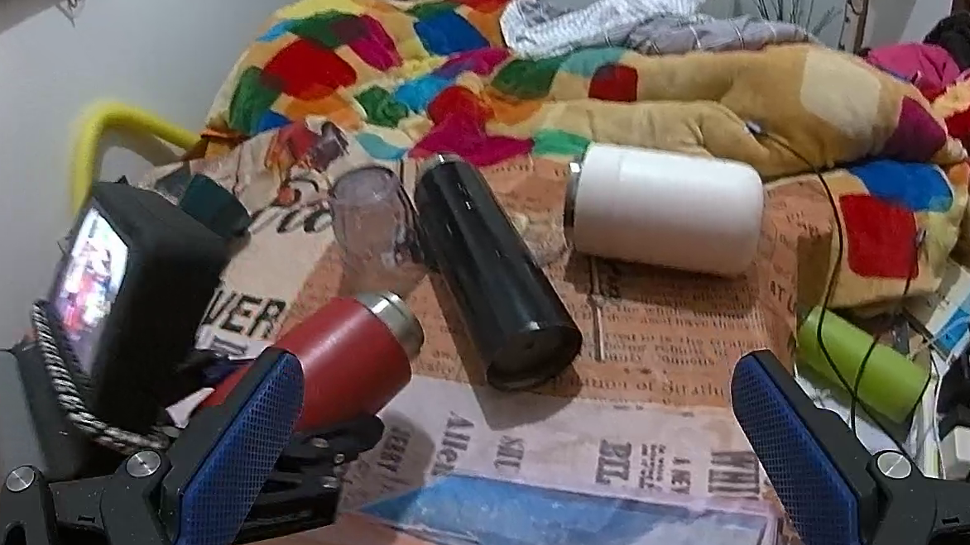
What's the minimum gripper opening that fits around the black bottle?
59mm.

How far does the black bottle lie from the point of view of this shot?
315mm.

